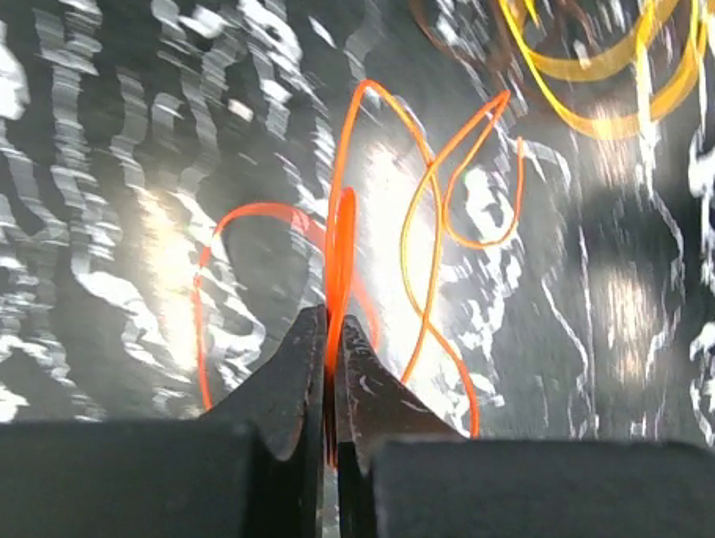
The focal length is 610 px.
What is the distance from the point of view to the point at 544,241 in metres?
0.358

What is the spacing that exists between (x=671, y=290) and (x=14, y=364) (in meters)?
0.388

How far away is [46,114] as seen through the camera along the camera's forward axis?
1.033ft

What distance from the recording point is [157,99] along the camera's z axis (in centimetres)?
31.9

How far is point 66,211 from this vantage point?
1.073 ft

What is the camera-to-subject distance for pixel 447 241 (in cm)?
35.2

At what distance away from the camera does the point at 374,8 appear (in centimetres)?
32.0

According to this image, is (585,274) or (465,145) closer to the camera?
(465,145)

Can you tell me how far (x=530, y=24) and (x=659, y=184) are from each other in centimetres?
12.0

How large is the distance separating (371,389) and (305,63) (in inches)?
10.29

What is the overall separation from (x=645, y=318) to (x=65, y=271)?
13.38 inches

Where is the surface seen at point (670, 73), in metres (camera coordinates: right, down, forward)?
(0.176, -0.110, 0.343)

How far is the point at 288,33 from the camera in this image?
318 mm

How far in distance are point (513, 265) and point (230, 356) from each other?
172 mm

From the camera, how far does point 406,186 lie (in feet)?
1.124

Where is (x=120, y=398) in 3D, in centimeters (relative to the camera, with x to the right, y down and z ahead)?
(-13.8, 7.5, 35.4)

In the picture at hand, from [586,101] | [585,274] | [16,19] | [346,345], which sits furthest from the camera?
[585,274]

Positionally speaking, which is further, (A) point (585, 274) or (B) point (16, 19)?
(A) point (585, 274)

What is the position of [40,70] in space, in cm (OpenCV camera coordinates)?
(-16.6, -10.4, 31.0)

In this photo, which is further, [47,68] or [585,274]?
[585,274]

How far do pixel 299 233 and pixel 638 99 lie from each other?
206 millimetres

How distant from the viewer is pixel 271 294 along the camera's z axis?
349 millimetres

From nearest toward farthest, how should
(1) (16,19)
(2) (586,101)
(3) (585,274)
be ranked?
(1) (16,19)
(2) (586,101)
(3) (585,274)
